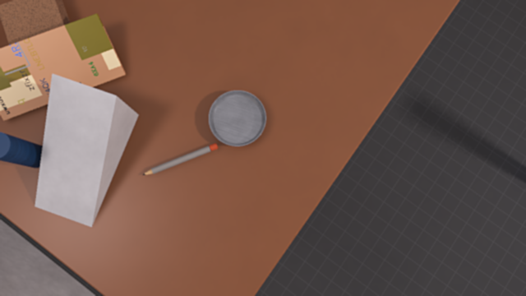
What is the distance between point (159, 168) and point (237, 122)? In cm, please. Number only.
11.9

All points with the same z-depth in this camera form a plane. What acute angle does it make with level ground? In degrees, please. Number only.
10

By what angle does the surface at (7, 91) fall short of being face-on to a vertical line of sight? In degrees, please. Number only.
27

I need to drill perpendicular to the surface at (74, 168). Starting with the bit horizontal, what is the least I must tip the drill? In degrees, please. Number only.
62

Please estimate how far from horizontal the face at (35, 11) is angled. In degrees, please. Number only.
0

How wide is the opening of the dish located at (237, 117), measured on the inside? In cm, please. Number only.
7.4

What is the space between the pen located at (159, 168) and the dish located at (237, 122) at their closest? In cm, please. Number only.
0.6

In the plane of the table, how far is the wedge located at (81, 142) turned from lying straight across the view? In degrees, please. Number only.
71

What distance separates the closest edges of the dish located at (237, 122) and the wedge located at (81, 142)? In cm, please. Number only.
9.6

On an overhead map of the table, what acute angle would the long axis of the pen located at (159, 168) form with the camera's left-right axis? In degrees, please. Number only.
22

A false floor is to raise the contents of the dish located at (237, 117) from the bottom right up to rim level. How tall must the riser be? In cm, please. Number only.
1.0

